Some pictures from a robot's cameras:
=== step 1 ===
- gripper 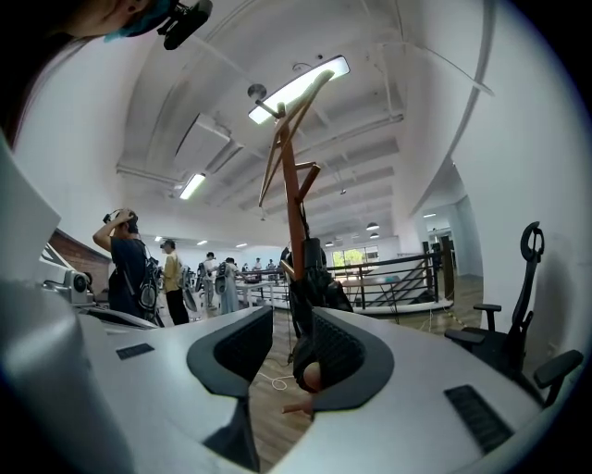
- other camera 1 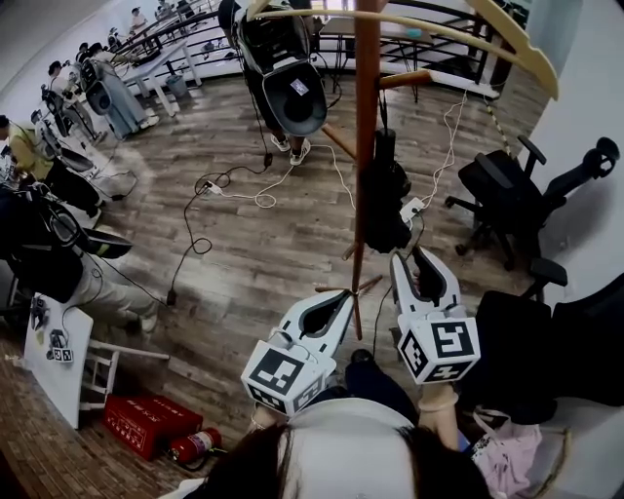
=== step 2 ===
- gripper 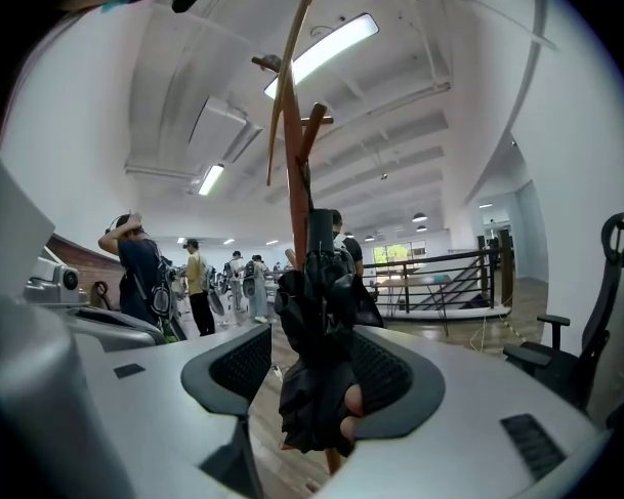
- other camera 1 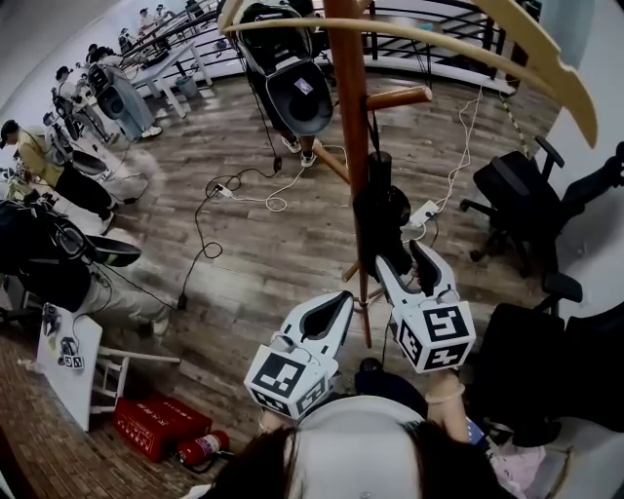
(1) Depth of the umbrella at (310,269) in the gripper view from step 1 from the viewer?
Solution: Approximately 23.4 cm.
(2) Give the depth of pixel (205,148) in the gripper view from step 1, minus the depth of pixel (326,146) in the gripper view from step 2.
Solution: -108.1 cm.
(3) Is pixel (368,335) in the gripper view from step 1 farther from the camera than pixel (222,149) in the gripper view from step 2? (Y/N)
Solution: N.
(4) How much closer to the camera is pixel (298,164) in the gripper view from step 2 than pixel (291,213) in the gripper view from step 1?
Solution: 8.5 cm.
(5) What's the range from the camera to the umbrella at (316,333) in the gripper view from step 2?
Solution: Approximately 13.5 cm.
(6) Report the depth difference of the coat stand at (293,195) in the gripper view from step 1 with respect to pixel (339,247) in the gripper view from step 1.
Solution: Approximately -469.6 cm.
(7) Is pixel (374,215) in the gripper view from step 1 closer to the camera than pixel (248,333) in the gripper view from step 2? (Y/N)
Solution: N.
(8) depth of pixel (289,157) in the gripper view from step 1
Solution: Approximately 32.3 cm.
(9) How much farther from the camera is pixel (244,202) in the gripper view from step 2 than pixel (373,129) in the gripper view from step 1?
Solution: 220.4 cm.
